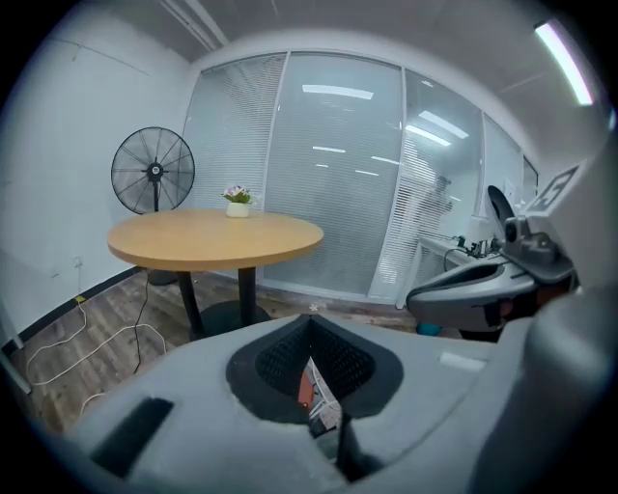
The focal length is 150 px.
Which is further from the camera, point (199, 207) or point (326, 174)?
point (199, 207)

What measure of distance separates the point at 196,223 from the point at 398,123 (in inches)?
62.44

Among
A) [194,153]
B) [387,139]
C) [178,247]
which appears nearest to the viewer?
[178,247]

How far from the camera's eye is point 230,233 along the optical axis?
42.5cm

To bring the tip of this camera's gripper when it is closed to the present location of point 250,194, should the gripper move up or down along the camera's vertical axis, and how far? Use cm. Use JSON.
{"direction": "up", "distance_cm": 31.3}

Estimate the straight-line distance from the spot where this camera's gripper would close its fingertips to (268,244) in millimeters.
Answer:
305

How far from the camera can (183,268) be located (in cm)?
23.3

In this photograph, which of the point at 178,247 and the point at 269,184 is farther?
the point at 269,184

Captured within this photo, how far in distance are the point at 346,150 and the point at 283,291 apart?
139.6 centimetres

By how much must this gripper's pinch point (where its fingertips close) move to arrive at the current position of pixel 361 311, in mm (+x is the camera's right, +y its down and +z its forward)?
(483, 581, 1127)

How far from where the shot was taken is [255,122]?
100.8cm

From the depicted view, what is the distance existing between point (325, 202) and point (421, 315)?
112.8cm

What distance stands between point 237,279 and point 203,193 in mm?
954

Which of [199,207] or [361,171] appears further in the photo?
[199,207]

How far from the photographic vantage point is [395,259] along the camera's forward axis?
1.230 meters

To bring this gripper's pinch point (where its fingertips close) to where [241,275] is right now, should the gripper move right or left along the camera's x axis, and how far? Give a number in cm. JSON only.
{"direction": "left", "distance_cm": 28.5}

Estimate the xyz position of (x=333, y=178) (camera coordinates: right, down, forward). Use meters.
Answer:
(0.200, -0.523, 1.100)

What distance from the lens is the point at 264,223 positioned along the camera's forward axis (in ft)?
2.152

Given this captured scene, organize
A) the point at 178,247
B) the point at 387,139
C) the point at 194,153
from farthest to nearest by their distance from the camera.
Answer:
the point at 194,153, the point at 387,139, the point at 178,247

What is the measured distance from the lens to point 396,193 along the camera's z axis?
1078mm

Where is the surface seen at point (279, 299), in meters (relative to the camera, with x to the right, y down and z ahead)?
(-0.266, 0.517, 1.264)

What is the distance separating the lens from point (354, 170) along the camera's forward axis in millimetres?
1067

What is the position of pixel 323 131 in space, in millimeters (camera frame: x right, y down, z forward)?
(115, -899, 1001)

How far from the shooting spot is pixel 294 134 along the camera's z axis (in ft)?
3.364

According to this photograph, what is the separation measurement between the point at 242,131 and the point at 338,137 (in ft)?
2.738

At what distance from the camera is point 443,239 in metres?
1.132

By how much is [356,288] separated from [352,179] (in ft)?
3.279
